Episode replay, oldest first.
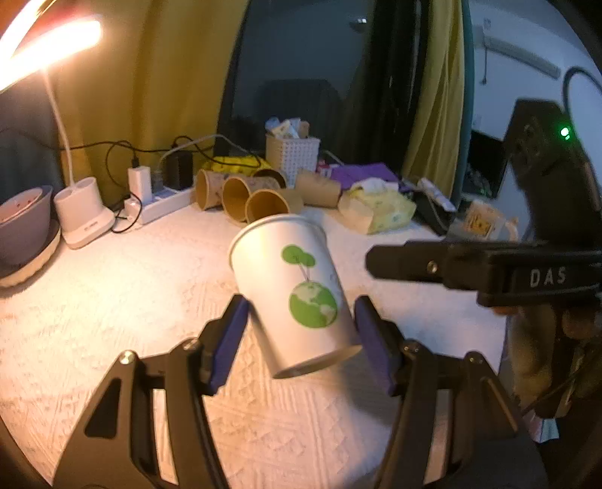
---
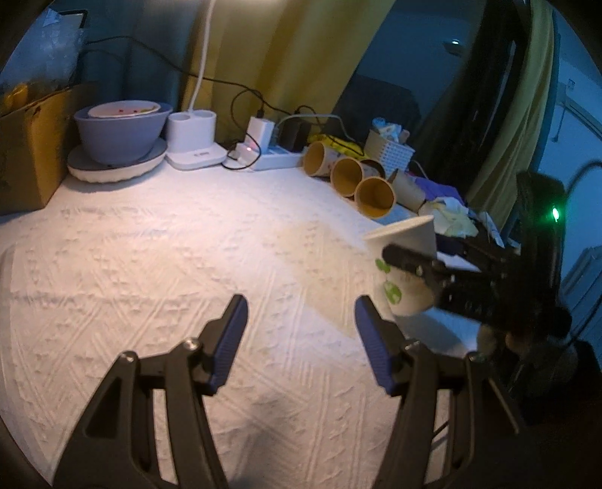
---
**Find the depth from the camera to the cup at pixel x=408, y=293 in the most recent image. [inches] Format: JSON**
{"value_in": 7.3}

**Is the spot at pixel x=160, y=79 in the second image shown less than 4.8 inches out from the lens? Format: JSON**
{"value": false}

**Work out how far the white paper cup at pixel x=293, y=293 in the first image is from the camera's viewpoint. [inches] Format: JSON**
{"value_in": 4.4}

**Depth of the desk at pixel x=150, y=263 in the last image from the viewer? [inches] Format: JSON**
{"value_in": 6.8}

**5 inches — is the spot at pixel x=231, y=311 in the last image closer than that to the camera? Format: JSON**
{"value": true}

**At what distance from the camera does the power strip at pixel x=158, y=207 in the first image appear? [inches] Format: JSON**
{"value_in": 13.0}

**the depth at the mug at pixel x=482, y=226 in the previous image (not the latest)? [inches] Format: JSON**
{"value_in": 15.1}

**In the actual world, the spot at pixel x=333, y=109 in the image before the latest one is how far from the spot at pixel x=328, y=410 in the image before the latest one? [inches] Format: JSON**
{"value_in": 40.4}

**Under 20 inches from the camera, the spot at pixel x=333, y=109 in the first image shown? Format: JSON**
{"value": false}

